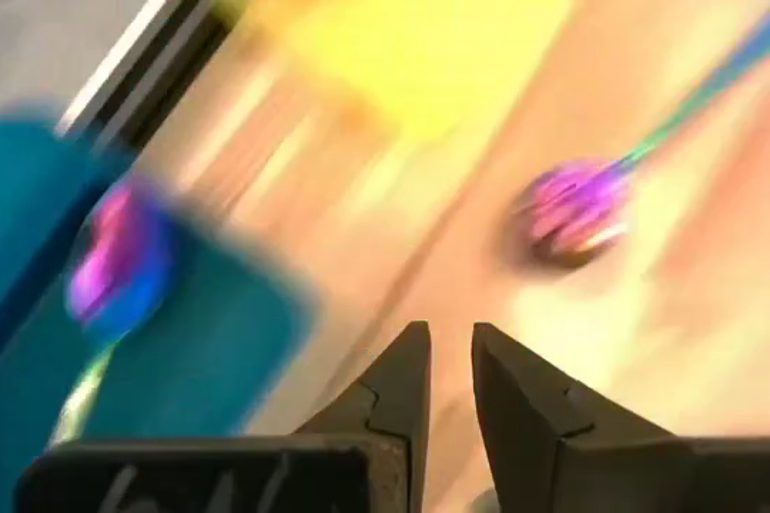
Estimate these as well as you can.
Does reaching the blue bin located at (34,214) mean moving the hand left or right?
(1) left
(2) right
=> 1
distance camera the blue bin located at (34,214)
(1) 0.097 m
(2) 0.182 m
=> 2
